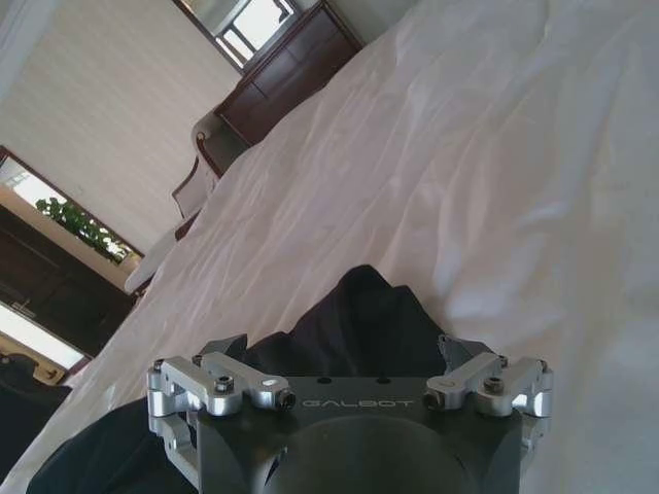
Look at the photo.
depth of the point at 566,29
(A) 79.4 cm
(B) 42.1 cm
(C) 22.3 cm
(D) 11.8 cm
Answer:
B
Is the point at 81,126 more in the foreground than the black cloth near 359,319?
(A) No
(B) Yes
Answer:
A
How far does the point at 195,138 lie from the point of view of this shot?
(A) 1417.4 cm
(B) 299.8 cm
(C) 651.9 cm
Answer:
B
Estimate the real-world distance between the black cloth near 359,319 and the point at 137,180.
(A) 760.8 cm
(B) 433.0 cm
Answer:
B
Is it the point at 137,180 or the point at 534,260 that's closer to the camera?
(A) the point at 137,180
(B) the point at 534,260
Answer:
B
